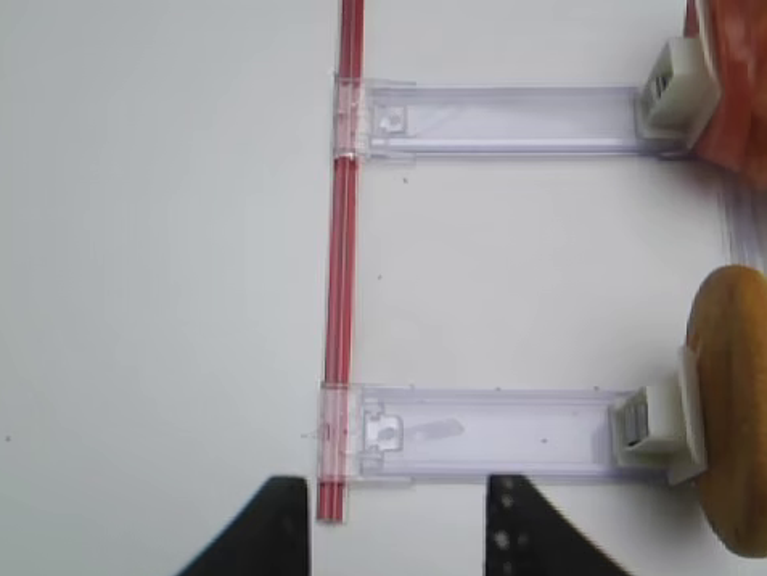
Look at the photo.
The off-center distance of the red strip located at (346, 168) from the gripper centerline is 19 millimeters to the left.
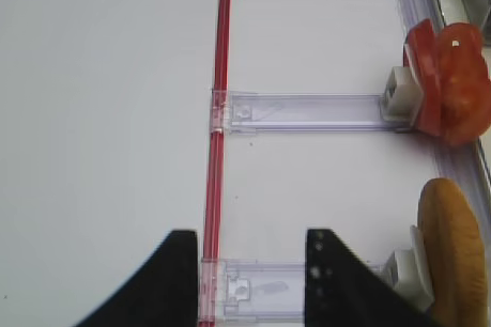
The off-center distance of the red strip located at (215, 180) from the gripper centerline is 22 millimeters to the left.
